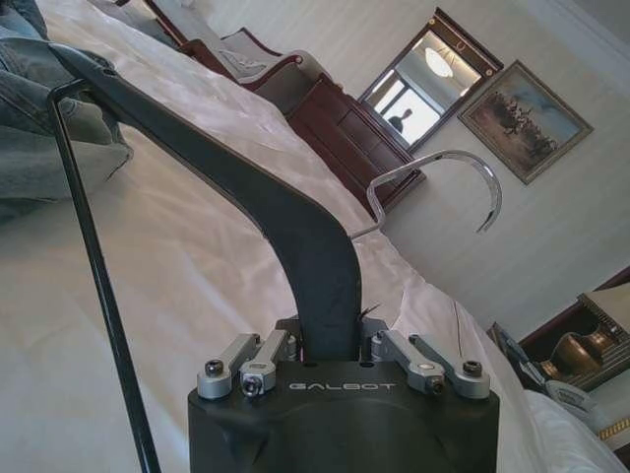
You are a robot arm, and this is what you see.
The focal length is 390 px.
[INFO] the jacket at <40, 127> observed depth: 38 cm
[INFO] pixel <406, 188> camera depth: 304 cm
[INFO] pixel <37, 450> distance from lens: 25 cm
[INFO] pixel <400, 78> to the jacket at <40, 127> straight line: 343 cm
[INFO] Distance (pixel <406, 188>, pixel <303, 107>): 109 cm
